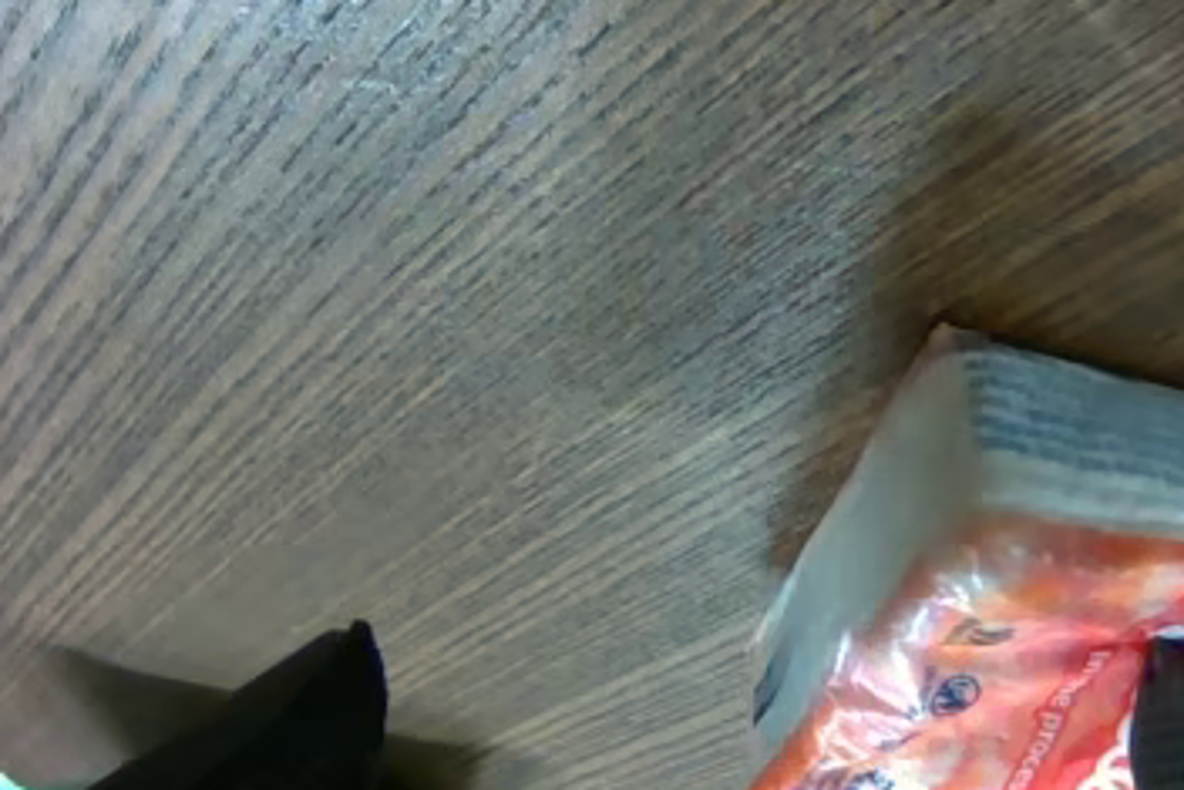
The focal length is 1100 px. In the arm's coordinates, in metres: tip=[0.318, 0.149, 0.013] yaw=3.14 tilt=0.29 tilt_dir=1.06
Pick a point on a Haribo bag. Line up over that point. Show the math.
Haribo bag: at (1078, 512)
Spot straight below the gripper: (793, 458)
Error right in the image ≈ 0.025 m
Error up in the image ≈ 0.019 m (measured parallel to the ground, though from here the point appears below the landing spot)
Image right, in the arm's axes = (cos(yaw), sin(yaw)) = (cos(3.14), sin(3.14)) = (-1.000, 0.002)
Image up, in the arm's axes = (-sin(yaw), cos(yaw)) = (-0.002, -1.000)
Move = error right * image right + error up * image up = 0.025 * (-1.000, 0.002) + 0.019 * (-0.002, -1.000) = (-0.025, -0.019) m
Target = tip + move = (0.318, 0.149) + (-0.025, -0.019) = (0.293, 0.130) m
Distance to move = sqrt((-0.025)^2 + (-0.019)^2) = 0.031 m
Lined up before moving (within 0.02 m)? 0.031 >= 0.02, so no
